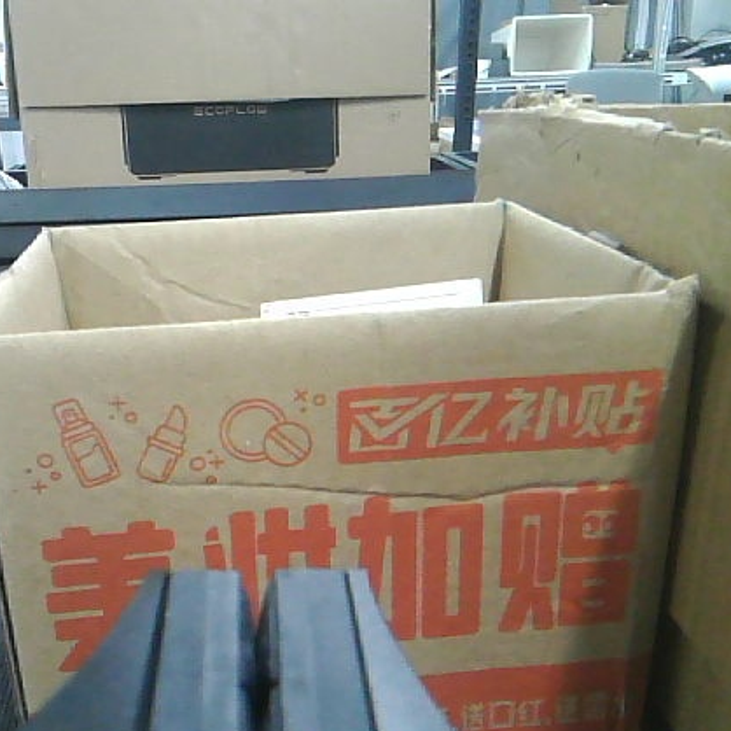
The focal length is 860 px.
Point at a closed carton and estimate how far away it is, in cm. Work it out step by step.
Location: (217, 86)
Endpoints: (18, 93), (429, 93)
Span in the image = 429 − 18 = 411 px
True span ≈ 47.6 cm
Distance from the camera = focal length × true span / span in the image = 860 × 47.6 / 411 = 99.6 cm
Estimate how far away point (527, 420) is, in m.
0.26
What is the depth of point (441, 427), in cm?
25.8
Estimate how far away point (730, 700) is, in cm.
27.0
